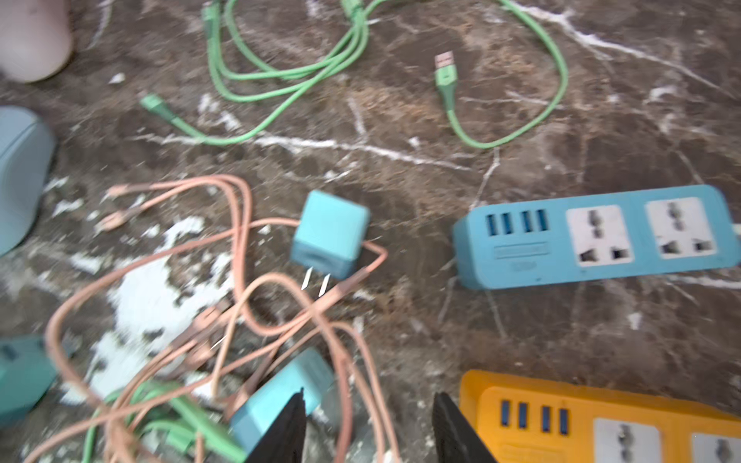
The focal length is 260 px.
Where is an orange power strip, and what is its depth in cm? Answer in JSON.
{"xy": [536, 420], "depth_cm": 14.1}
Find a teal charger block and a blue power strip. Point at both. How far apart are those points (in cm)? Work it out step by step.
Teal charger block: at (333, 227), depth: about 16.4 cm
Blue power strip: at (665, 230), depth: about 15.8 cm
Gap in the image plane: about 20.4 cm
Depth gap = 16.4 - 15.8 = 0.6 cm
Total distance = sqrt(gap in the image plane^2 + depth gap^2) = sqrt(20.4^2 + 0.6^2) = 20.4 cm
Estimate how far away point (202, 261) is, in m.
0.19
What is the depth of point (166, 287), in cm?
19.1
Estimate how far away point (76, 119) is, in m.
0.22
